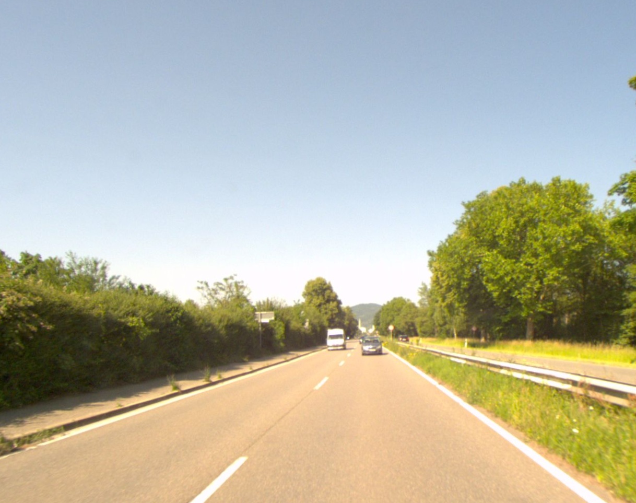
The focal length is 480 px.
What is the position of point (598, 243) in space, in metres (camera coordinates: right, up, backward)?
(26.01, 0.75, -42.41)

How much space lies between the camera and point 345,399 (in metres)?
11.8

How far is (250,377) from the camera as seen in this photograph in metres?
20.4

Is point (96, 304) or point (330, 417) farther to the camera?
point (96, 304)

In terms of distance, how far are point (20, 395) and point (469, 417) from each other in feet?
34.1

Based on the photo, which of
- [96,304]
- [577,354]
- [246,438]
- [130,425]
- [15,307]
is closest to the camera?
[246,438]

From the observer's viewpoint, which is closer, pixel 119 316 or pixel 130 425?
pixel 130 425

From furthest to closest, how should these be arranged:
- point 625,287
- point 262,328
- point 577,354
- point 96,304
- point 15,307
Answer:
point 625,287, point 262,328, point 577,354, point 96,304, point 15,307

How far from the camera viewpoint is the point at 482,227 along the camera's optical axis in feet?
156

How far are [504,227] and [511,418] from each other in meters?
40.3

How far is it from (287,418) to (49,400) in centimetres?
708

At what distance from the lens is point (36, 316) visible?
12.4m

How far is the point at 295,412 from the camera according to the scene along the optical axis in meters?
10.1

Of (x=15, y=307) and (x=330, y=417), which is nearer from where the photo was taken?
(x=330, y=417)

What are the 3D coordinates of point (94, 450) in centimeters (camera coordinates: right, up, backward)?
(-360, -323, -763)

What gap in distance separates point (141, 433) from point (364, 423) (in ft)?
14.1

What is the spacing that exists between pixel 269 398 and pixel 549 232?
1386 inches

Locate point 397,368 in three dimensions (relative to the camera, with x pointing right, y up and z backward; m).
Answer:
(3.69, -5.33, -20.92)

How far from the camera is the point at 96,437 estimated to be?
8.73m

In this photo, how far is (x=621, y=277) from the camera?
146 feet

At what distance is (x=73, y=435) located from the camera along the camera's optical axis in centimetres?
900

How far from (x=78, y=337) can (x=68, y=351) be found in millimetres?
884

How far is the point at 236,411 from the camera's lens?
35.4ft
